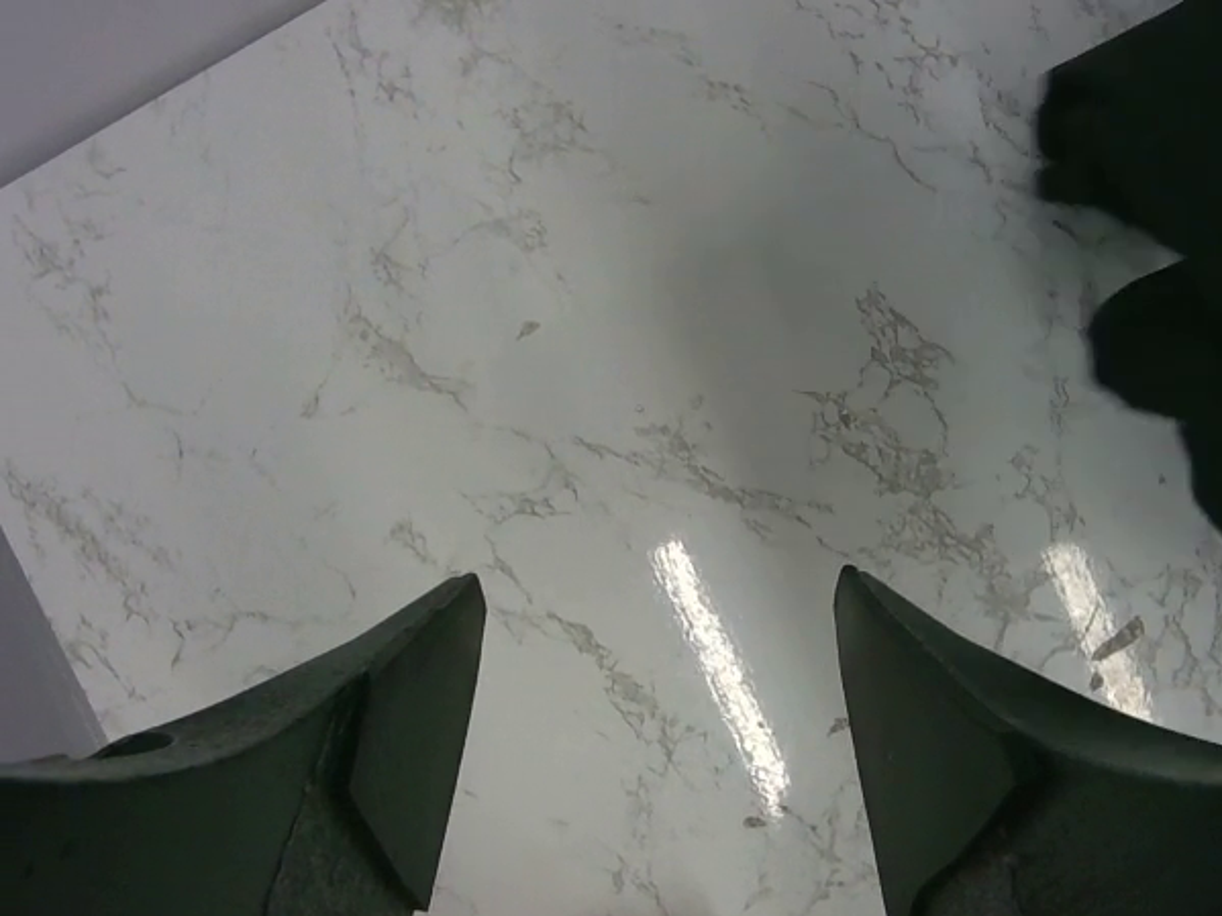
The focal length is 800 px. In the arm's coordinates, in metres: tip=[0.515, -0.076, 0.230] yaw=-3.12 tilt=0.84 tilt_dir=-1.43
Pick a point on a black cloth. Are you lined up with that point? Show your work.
Black cloth: at (1208, 317)
Spot straight below the gripper: (725, 511)
Offset right in the picture ≈ 0.178 m
Offset up in the picture ≈ 0.074 m
Picture right, in the arm's axes = (cos(yaw), sin(yaw)) = (cos(-3.12), sin(-3.12)) = (-1.000, -0.022)
Picture up, in the arm's axes = (-sin(yaw), cos(yaw)) = (0.022, -1.000)
Move = offset right * picture right + offset up * picture up = 0.178 * (-1.000, -0.022) + 0.074 * (0.022, -1.000) = (-0.176, -0.078) m
Target = tip + move = (0.515, -0.076) + (-0.176, -0.078) = (0.339, -0.154) m
Length of the move = sqrt((-0.176)^2 + (-0.078)^2) = 0.193 m
Lined up (within 0.02 m)? 0.193 >= 0.02, so no
